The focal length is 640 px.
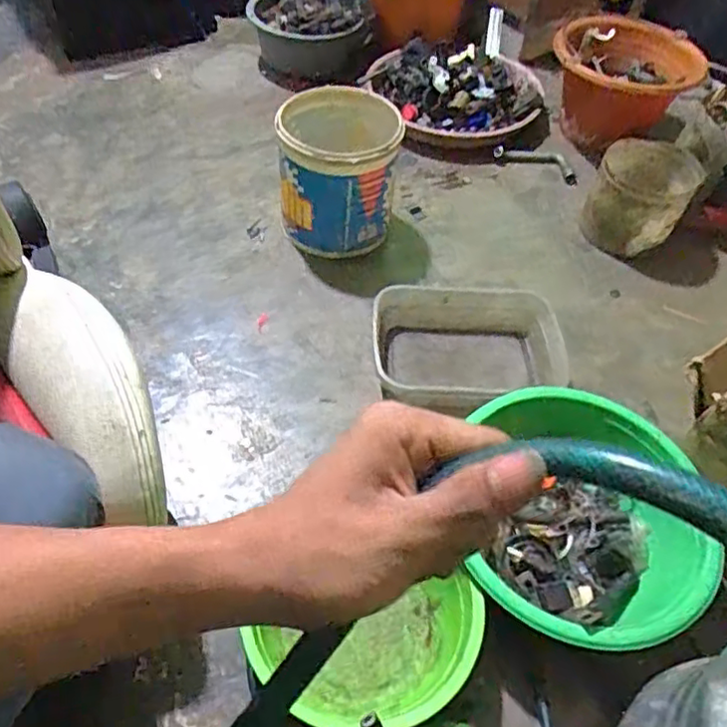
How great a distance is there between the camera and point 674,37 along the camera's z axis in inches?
44.58

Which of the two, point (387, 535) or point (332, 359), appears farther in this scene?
point (332, 359)

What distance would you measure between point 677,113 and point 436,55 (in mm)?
441

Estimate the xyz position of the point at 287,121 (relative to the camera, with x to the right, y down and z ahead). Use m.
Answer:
(-0.121, -0.382, 1.002)

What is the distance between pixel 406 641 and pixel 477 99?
3.067 ft

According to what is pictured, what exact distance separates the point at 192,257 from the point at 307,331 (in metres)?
0.247

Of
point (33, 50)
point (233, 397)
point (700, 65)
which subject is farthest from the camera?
point (33, 50)

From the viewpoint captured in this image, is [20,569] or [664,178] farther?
[664,178]

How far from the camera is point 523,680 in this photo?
65.0 cm

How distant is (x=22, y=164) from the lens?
1066mm

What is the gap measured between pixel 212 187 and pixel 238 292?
0.870ft

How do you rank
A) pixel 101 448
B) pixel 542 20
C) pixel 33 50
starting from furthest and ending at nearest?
1. pixel 542 20
2. pixel 33 50
3. pixel 101 448

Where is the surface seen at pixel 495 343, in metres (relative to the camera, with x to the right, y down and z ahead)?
(0.182, -0.029, 0.902)

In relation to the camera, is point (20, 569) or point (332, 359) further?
point (332, 359)

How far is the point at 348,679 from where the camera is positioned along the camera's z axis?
0.646m

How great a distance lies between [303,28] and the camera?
4.023 feet

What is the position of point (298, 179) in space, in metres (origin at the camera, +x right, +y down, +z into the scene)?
(-0.094, -0.265, 0.918)

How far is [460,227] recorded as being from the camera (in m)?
1.046

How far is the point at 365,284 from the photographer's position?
97.8 cm

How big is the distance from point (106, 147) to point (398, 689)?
38.38 inches

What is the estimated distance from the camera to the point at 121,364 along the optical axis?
1.896ft

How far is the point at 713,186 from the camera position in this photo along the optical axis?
3.213 ft

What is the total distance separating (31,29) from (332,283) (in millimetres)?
885
